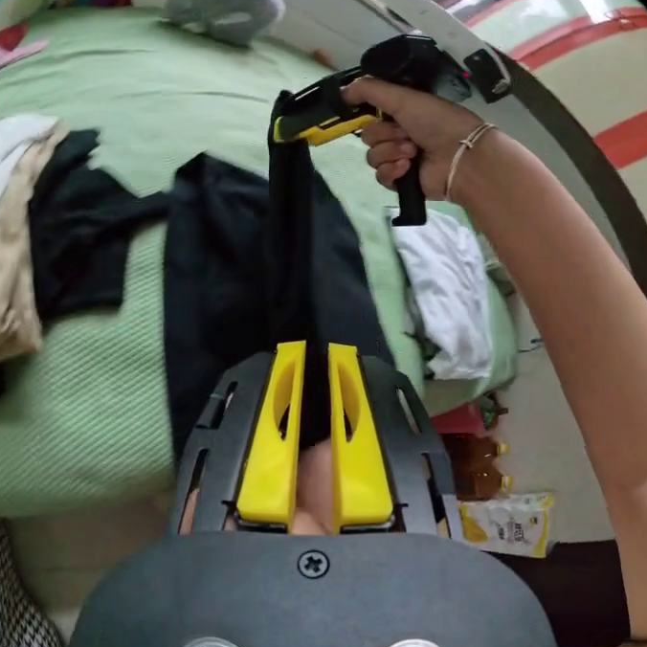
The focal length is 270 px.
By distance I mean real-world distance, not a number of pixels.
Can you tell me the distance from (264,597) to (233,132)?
62.0 centimetres

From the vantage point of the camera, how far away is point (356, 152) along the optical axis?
699 millimetres

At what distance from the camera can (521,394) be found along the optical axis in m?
1.086

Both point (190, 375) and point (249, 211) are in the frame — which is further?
point (249, 211)

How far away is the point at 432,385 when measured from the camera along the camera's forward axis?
535 mm

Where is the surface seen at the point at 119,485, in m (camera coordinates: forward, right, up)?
(0.207, -0.230, -0.171)

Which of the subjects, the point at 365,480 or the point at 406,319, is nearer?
the point at 365,480

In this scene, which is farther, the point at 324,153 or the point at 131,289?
the point at 324,153

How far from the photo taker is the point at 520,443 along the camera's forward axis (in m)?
1.048

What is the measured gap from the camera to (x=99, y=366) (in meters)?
0.226

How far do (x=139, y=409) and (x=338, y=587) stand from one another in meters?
0.291

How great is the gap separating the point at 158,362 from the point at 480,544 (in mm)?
1725

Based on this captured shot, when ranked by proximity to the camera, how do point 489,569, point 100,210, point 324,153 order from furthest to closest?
point 324,153
point 100,210
point 489,569

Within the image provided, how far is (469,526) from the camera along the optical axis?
1.067m

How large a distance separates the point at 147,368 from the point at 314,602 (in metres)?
0.297

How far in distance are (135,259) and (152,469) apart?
24.8 centimetres

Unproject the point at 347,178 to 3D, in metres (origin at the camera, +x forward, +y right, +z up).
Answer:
(0.606, 0.059, 0.353)

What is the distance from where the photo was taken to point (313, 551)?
0.142 feet

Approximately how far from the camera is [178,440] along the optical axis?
0.251 metres

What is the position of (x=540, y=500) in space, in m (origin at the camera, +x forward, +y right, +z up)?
(0.861, 1.087, -0.818)

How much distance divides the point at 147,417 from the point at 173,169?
355 millimetres

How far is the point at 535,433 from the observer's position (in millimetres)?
1003

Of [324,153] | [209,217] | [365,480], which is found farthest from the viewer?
[324,153]
